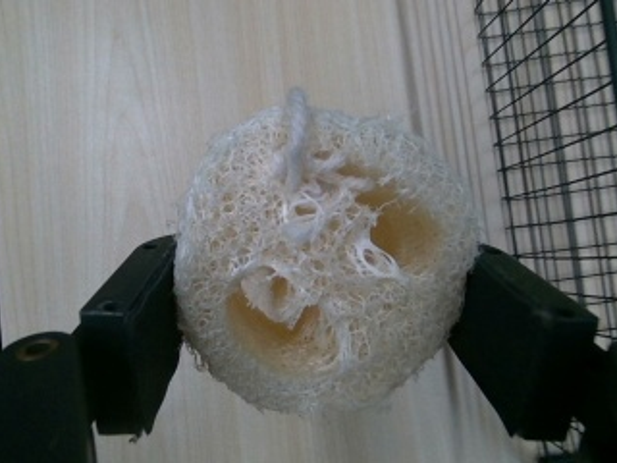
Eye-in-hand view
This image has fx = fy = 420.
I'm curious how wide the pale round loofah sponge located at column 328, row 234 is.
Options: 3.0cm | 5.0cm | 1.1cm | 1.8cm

5.0cm

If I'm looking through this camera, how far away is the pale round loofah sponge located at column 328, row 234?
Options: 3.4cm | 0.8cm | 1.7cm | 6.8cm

6.8cm

